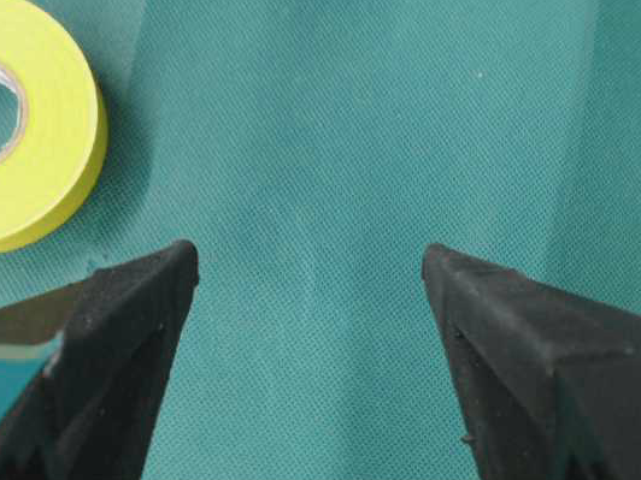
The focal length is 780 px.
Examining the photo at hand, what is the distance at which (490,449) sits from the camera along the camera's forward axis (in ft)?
0.39

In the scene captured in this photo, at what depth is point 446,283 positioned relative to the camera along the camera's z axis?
0.453 feet

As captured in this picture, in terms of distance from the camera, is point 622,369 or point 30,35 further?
point 30,35

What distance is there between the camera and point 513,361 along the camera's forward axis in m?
0.11

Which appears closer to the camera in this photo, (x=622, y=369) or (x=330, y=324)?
(x=622, y=369)

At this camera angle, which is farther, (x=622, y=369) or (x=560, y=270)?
(x=560, y=270)

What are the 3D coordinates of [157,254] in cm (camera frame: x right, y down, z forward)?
(-2.9, 0.3, 14.0)

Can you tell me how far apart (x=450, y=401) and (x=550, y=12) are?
0.13 m

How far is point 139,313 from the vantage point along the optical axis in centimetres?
11.8

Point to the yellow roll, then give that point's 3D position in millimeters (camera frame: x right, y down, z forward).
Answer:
(58,140), at (-73, -28, 217)

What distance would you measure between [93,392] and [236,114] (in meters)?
0.15

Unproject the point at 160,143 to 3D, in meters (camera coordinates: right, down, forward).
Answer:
(-0.049, -0.029, 0.239)

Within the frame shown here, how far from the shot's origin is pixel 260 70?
24.6 centimetres

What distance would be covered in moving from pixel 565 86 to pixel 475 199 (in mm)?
50

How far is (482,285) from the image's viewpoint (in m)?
0.12

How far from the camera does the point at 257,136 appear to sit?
9.57 inches

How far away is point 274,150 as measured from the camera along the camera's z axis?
0.24m

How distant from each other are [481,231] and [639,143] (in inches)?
2.47
